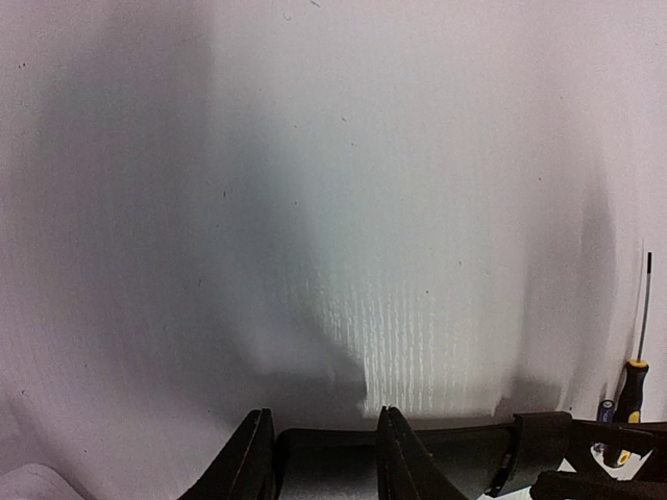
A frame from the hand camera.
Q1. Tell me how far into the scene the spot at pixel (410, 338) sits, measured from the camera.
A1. 0.110 metres.

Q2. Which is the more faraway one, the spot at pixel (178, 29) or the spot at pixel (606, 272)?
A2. The spot at pixel (606, 272).

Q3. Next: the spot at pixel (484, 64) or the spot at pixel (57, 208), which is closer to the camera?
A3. The spot at pixel (57, 208).

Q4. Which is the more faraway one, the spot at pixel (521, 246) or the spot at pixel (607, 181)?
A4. The spot at pixel (607, 181).

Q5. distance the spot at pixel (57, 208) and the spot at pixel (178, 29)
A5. 0.058 metres.

